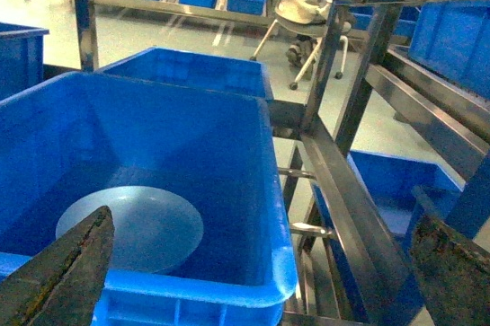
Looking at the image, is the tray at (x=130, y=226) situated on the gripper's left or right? Left.
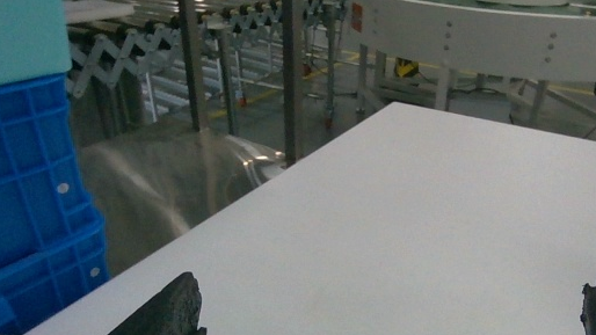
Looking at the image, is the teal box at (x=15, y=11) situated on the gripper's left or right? Left.
